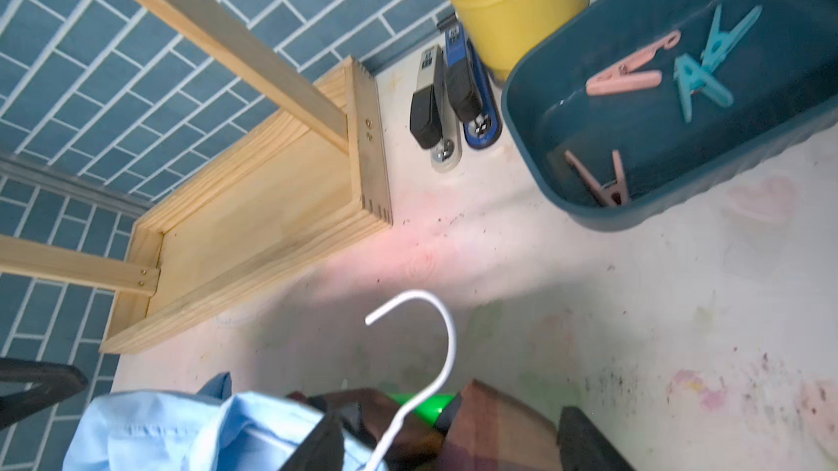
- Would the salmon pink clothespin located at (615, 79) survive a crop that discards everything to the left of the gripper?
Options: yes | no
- yes
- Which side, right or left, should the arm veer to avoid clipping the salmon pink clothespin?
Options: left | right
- left
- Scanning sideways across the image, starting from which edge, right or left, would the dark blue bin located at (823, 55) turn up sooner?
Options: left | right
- right
